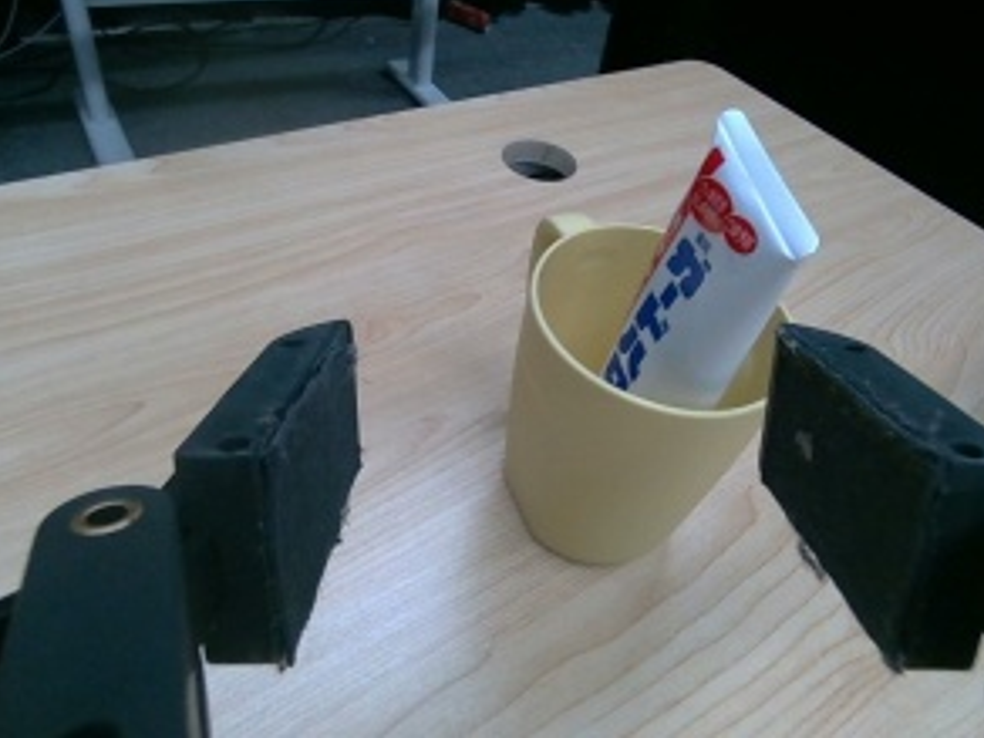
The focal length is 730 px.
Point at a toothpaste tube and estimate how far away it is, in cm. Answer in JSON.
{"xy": [736, 240], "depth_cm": 18.0}
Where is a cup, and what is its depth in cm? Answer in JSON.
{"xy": [618, 459], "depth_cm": 22.0}
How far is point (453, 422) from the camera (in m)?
0.312
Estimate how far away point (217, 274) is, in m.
0.354
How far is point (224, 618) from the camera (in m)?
0.074
